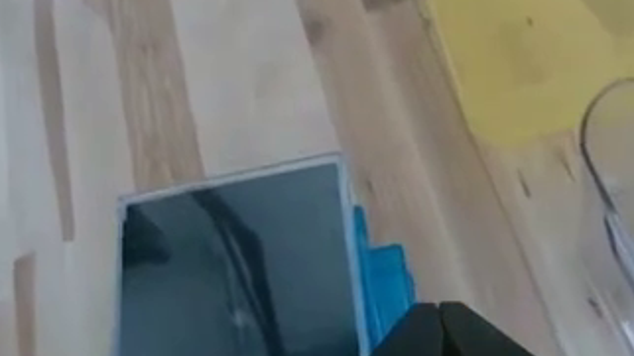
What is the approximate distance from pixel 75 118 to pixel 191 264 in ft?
0.611

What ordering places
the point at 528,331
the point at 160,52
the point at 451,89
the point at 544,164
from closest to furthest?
the point at 528,331 < the point at 544,164 < the point at 451,89 < the point at 160,52

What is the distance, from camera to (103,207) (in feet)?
1.383

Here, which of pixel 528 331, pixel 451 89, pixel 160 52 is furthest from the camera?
pixel 160 52

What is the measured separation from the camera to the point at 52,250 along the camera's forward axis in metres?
0.417

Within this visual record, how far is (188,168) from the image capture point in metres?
0.418

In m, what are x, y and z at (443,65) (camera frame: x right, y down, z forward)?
(0.081, -0.071, 0.403)

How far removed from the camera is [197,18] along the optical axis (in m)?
0.472

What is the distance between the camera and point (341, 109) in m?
0.408

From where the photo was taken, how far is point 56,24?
1.657 feet

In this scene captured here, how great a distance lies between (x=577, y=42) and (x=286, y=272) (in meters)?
0.231

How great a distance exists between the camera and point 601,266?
32.4 cm

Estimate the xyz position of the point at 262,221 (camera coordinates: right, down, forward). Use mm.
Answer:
(-27, 22, 329)

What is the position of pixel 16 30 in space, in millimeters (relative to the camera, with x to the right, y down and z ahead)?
(-226, -111, 513)

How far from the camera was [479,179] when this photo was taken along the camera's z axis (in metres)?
0.364

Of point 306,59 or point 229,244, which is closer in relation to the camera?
point 229,244

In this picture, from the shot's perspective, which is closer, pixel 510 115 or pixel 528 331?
pixel 528 331

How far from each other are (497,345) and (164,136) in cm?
37.5

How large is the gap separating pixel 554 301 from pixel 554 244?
3.2 cm

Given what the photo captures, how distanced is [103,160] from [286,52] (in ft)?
0.462

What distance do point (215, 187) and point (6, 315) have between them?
0.169 meters

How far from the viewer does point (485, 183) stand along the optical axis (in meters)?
0.361

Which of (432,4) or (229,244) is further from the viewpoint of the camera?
(432,4)
